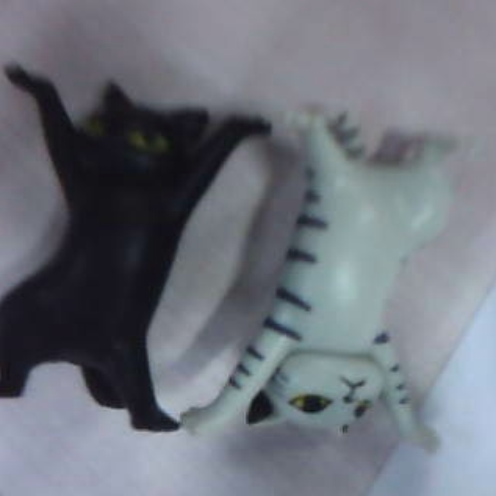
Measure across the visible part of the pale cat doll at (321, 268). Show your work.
Actual size ≈ 5.1 cm
Endpoints: (310, 427), (333, 121)
Apparent size = sqrt((333 - 310)^2 + (427 - 121)^2) = 307 px
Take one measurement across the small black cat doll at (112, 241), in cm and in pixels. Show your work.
Actual size ≈ 5.0 cm
Endpoints: (86, 385), (137, 106)
Apparent size = sqrt((137 - 86)^2 + (385 - 106)^2) = 284 px
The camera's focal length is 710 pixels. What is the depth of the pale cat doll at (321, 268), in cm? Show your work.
Distance = focal length * actual size / apparent size = 710 * 5.1 / 307 = 11.8 cm
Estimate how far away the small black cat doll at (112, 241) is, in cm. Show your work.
Distance = focal length * actual size / apparent size = 710 * 5.0 / 284 = 12.5 cm
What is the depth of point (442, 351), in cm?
12.7
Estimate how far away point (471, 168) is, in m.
0.128
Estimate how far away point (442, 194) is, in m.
0.121
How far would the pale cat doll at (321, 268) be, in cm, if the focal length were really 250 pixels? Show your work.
Distance = focal length * actual size / apparent size = 250 * 5.1 / 307 = 4.2 cm
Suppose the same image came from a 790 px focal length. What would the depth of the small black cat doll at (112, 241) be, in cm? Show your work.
Distance = focal length * actual size / apparent size = 790 * 5.0 / 284 = 13.9 cm
